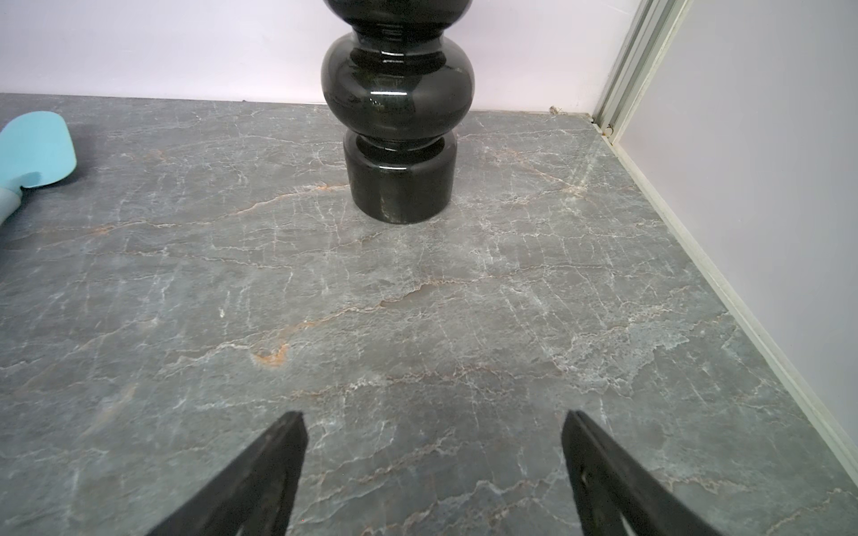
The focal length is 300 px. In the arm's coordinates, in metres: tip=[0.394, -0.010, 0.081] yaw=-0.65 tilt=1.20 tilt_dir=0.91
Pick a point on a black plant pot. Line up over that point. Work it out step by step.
Black plant pot: at (396, 117)
Going straight down, the gripper lands at: (428, 473)
Offset right in the picture ≈ -0.023 m
Offset up in the picture ≈ 0.154 m
Picture right, in the arm's axes = (cos(yaw), sin(yaw)) = (cos(-0.65), sin(-0.65)) = (0.796, -0.605)
Picture up, in the arm's axes = (-sin(yaw), cos(yaw)) = (0.605, 0.796)
Move = offset right · picture right + offset up · picture up = -0.023 · (0.796, -0.605) + 0.154 · (0.605, 0.796) = (0.075, 0.136) m
Target = tip + move = (0.394, -0.010) + (0.075, 0.136) = (0.469, 0.126) m
Length of the move = √(0.075² + 0.136²) = 0.155 m
Already lined up (within 0.02 m)? 0.155 ≥ 0.02, so no
